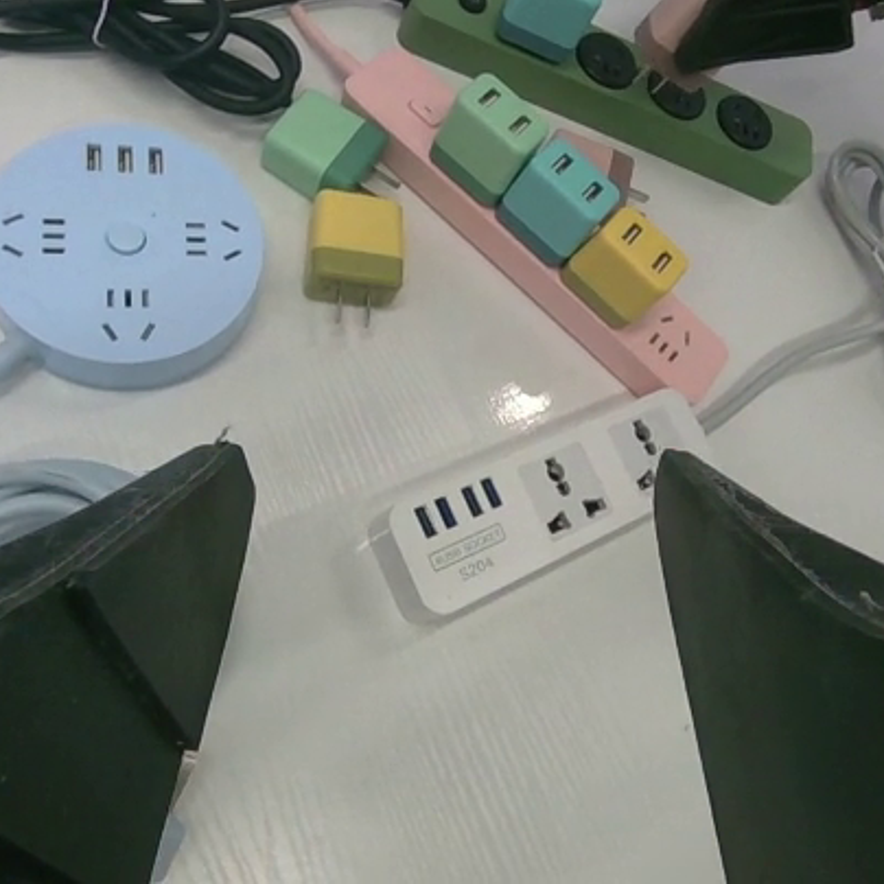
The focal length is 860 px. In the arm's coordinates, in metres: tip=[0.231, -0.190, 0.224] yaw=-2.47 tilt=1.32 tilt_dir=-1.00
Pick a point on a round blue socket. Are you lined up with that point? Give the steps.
Round blue socket: pixel (123, 243)
Spot straight below the gripper: (278, 611)
Error right in the picture ≈ -0.078 m
Error up in the picture ≈ 0.132 m
Picture right, in the arm's axes = (cos(yaw), sin(yaw)) = (cos(-2.47), sin(-2.47)) = (-0.783, -0.622)
Picture up, in the arm's axes = (-sin(yaw), cos(yaw)) = (0.622, -0.783)
Move = error right × picture right + error up × picture up = -0.078 × (-0.783, -0.622) + 0.132 × (0.622, -0.783) = (0.143, -0.055) m
New position = tip + move = (0.231, -0.190) + (0.143, -0.055) = (0.374, -0.245) m
Distance to move = √(0.143² + (-0.055)²) = 0.153 m
Lined up (within 0.02 m)? 0.153 ≥ 0.02, so no
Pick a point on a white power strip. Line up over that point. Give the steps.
White power strip: pixel (473, 528)
Spot straight below the gripper: (278, 611)
Error right in the picture ≈ 0.070 m
Error up in the picture ≈ 0.033 m
Picture right, in the arm's axes = (cos(yaw), sin(yaw)) = (cos(-2.47), sin(-2.47)) = (-0.783, -0.622)
Picture up, in the arm's axes = (-sin(yaw), cos(yaw)) = (0.622, -0.783)
Move = error right × picture right + error up × picture up = 0.070 × (-0.783, -0.622) + 0.033 × (0.622, -0.783) = (-0.034, -0.069) m
New position = tip + move = (0.231, -0.190) + (-0.034, -0.069) = (0.197, -0.259) m
Distance to move = √((-0.034)² + (-0.069)²) = 0.077 m
Lined up already (within 0.02 m)? 0.077 ≥ 0.02, so no
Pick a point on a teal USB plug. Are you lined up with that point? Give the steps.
Teal USB plug: pixel (550, 7)
Spot straight below the gripper: (278, 611)
Error right in the picture ≈ 0.094 m
Error up in the picture ≈ 0.283 m
Picture right, in the arm's axes = (cos(yaw), sin(yaw)) = (cos(-2.47), sin(-2.47)) = (-0.783, -0.622)
Picture up, in the arm's axes = (-sin(yaw), cos(yaw)) = (0.622, -0.783)
Move = error right × picture right + error up × picture up = 0.094 × (-0.783, -0.622) + 0.283 × (0.622, -0.783) = (0.102, -0.280) m
New position = tip + move = (0.231, -0.190) + (0.102, -0.280) = (0.333, -0.470) m
Distance to move = √(0.102² + (-0.280)²) = 0.298 m
Lined up (within 0.02 m)? 0.298 ≥ 0.02, so no
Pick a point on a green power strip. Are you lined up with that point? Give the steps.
Green power strip: pixel (716, 130)
Spot straight below the gripper: (278, 611)
Error right in the picture ≈ 0.211 m
Error up in the picture ≈ 0.268 m
Picture right, in the arm's axes = (cos(yaw), sin(yaw)) = (cos(-2.47), sin(-2.47)) = (-0.783, -0.622)
Picture up, in the arm's axes = (-sin(yaw), cos(yaw)) = (0.622, -0.783)
Move = error right × picture right + error up × picture up = 0.211 × (-0.783, -0.622) + 0.268 × (0.622, -0.783) = (0.001, -0.341) m
New position = tip + move = (0.231, -0.190) + (0.001, -0.341) = (0.232, -0.531) m
Distance to move = √(0.001² + (-0.341)²) = 0.341 m
Lined up (within 0.02 m)? 0.341 ≥ 0.02, so no
